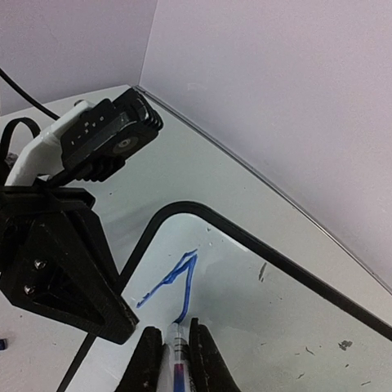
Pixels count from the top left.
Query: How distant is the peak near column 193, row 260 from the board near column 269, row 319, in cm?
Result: 4.7 cm
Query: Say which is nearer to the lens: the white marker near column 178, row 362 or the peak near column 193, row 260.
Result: the white marker
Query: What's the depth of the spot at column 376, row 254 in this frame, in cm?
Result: 44.0 cm
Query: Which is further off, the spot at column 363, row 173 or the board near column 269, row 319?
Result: the spot at column 363, row 173
